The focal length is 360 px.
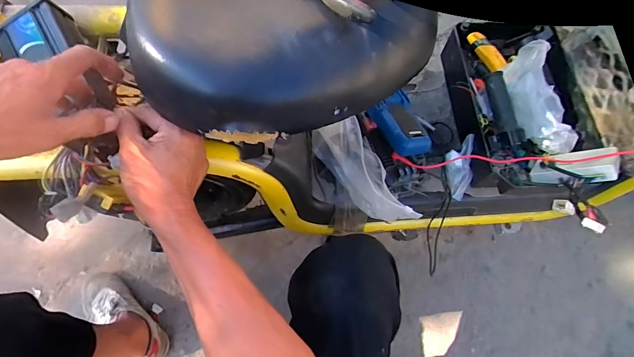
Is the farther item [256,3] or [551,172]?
[551,172]

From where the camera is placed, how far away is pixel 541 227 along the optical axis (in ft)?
2.93

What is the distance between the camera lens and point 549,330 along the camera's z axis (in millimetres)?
872

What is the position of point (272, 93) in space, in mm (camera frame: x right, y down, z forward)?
(-41, -77, 327)

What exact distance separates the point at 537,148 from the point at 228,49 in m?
0.57

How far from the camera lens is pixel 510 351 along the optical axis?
82.4 centimetres

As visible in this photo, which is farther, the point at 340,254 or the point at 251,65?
the point at 340,254

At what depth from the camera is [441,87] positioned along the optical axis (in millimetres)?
706

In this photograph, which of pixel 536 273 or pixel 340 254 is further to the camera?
pixel 536 273

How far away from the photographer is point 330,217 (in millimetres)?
654

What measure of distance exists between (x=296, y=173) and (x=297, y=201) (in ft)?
0.22

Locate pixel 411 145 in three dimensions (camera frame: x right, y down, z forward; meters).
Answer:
(0.145, -0.050, 0.553)

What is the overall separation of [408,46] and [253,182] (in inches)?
10.25

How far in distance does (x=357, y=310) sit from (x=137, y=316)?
1.993 ft

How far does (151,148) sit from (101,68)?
3.59 inches

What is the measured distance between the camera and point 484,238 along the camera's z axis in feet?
3.05

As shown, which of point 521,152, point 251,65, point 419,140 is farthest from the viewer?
point 521,152

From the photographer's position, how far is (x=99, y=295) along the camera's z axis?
84.1 centimetres

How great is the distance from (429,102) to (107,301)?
82.7 cm

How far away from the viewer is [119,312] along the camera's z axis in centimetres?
79.4

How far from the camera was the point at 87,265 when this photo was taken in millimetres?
916

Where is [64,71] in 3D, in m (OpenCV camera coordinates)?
(-0.218, -0.092, 0.310)

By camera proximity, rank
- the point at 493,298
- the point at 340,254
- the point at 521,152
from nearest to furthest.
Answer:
the point at 340,254
the point at 521,152
the point at 493,298
